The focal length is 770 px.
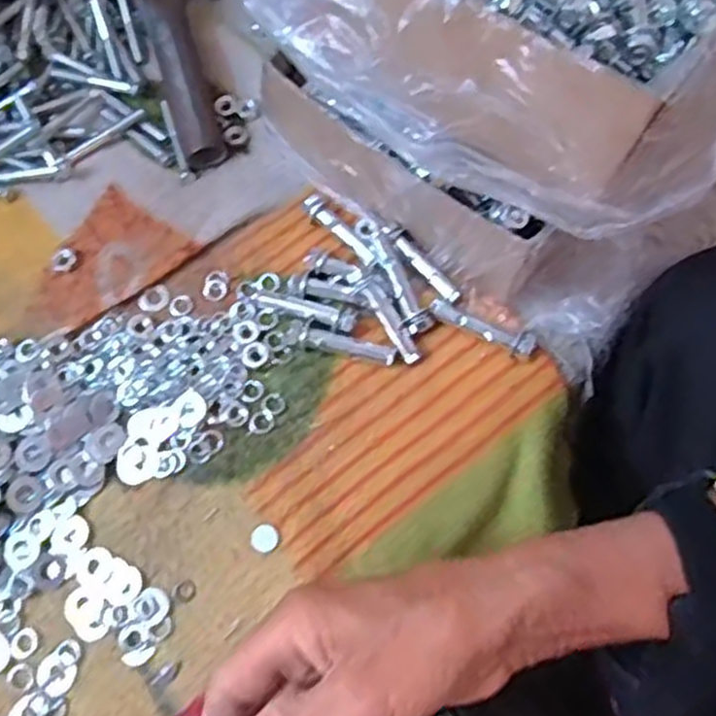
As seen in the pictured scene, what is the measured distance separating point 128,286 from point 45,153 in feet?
0.339

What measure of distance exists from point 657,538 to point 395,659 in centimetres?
10.8

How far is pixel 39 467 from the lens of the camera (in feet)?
1.247

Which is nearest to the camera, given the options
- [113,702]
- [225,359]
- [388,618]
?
[388,618]

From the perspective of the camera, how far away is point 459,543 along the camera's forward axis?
40.5 cm

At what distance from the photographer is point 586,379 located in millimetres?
429

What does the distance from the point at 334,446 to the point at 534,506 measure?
110 millimetres

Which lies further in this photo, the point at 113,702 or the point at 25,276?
the point at 25,276

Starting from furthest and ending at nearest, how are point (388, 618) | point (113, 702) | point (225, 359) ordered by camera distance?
point (225, 359)
point (113, 702)
point (388, 618)

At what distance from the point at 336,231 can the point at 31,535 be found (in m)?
0.221

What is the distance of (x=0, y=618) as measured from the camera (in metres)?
0.366

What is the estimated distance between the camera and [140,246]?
0.425m

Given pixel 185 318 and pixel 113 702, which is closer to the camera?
pixel 113 702

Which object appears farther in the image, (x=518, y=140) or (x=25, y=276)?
(x=25, y=276)

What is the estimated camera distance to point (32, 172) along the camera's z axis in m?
0.430

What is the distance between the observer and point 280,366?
1.340ft

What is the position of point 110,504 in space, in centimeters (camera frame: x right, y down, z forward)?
(-12.4, 7.2, 38.4)

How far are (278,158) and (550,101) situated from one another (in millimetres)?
193

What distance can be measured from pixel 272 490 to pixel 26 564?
0.398ft

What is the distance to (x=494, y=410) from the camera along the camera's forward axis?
15.99 inches

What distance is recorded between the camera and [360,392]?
0.404m

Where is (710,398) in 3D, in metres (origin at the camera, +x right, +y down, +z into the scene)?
(0.164, 0.017, 0.381)

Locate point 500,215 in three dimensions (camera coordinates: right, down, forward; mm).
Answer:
(66, -68, 362)
